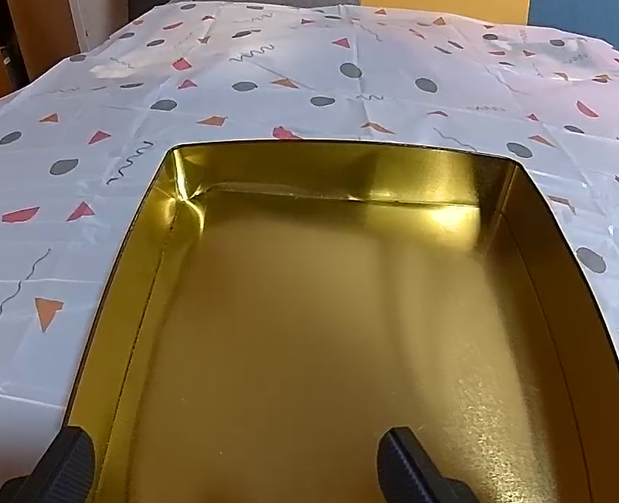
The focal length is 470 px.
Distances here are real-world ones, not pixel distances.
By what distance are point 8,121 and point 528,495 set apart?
0.674 metres

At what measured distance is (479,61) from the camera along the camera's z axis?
694 mm

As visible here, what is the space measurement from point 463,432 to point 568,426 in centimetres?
7.1

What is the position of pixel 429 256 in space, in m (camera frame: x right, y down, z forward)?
(0.089, 0.003, 0.336)

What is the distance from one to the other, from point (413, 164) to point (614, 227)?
0.232 metres

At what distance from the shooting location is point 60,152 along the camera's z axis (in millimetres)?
442

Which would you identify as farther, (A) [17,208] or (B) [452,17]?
(B) [452,17]

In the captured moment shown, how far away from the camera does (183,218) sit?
0.356m

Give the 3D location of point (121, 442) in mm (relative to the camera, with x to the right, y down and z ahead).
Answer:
(-99, 103, 221)

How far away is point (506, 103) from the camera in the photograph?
1.946ft

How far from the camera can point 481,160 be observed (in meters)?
0.351

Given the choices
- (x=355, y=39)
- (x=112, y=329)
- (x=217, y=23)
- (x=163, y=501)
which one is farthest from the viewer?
(x=217, y=23)

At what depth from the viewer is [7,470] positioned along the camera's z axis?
0.201 m

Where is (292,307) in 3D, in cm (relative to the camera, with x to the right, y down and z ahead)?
(-1.1, 3.6, 29.6)

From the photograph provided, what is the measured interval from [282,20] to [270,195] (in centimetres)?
48.1

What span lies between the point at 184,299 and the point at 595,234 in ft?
1.208

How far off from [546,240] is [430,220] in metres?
0.099

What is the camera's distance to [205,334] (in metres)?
0.278

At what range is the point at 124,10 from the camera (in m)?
1.265

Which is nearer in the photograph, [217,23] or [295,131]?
[295,131]

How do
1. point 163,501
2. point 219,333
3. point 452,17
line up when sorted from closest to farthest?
point 163,501 → point 219,333 → point 452,17

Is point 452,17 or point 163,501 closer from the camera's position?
point 163,501

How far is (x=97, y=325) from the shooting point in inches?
8.55
